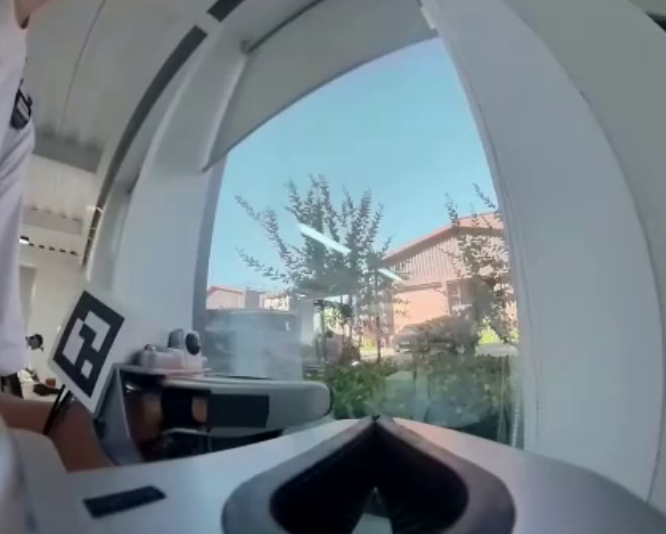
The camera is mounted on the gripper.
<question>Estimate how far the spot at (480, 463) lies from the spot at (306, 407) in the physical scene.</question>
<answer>approx. 0.113 meters</answer>
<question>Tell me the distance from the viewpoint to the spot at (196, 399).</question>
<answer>approx. 0.120 meters</answer>
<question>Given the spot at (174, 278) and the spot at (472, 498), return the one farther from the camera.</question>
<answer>the spot at (174, 278)</answer>
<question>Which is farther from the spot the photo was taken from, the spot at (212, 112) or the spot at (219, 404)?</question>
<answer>the spot at (212, 112)</answer>
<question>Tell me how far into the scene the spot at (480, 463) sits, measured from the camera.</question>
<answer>approx. 0.051 meters</answer>
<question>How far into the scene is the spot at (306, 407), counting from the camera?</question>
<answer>approx. 0.141 meters</answer>
